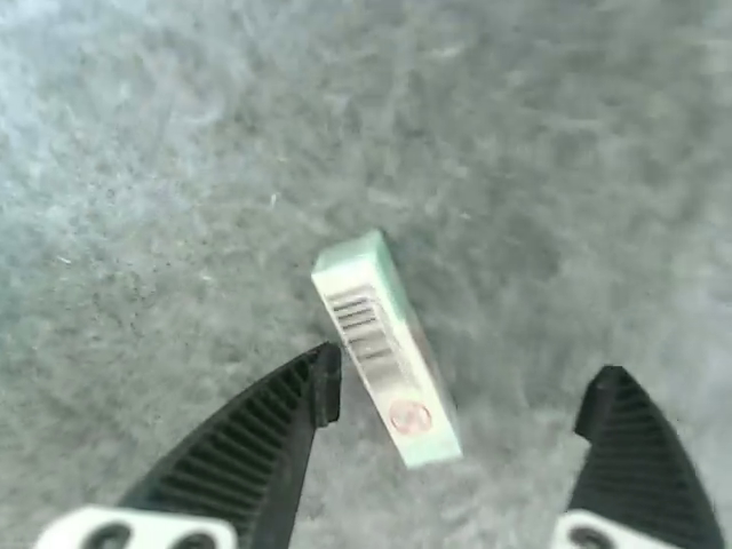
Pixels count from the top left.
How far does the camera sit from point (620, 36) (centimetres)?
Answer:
~11.3 cm.
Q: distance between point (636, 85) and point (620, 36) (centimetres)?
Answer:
~1.1 cm.
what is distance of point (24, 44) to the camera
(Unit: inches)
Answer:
~4.4 in.
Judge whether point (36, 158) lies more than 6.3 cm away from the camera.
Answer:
Yes.
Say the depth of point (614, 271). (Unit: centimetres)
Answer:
~13.2 cm.
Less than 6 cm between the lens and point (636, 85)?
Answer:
No.
